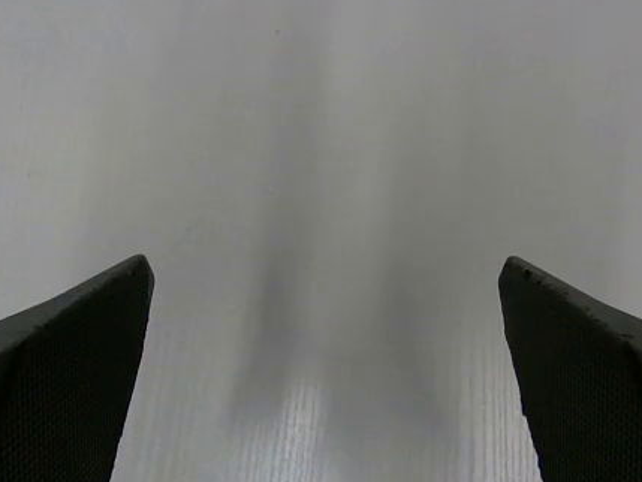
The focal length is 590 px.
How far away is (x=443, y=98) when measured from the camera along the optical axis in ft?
0.935

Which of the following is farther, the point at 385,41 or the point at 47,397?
the point at 385,41

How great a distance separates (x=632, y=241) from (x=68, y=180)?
10.59 inches

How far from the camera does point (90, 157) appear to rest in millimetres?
294

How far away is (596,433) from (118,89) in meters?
0.275

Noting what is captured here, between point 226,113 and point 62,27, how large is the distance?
0.352 feet

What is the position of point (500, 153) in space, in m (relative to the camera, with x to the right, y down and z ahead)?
(0.085, -0.042, 0.276)

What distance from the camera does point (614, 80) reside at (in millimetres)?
280

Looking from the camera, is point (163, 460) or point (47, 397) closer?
point (47, 397)

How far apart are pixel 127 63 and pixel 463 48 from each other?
172 mm

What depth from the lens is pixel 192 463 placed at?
0.843 ft

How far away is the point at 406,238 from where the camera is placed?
0.888 ft

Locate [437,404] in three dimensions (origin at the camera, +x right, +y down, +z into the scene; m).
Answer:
(0.050, 0.070, 0.253)

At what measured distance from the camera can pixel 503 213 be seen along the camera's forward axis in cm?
27.0

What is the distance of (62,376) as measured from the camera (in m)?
0.105

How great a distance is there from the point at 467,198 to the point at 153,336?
0.519 ft

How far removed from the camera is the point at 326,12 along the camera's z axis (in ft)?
0.988

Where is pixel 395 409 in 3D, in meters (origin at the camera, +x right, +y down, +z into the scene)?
(0.032, 0.072, 0.255)

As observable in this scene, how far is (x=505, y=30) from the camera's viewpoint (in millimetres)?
291

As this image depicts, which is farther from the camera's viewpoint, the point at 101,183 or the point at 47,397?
the point at 101,183

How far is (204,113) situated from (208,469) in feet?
0.549
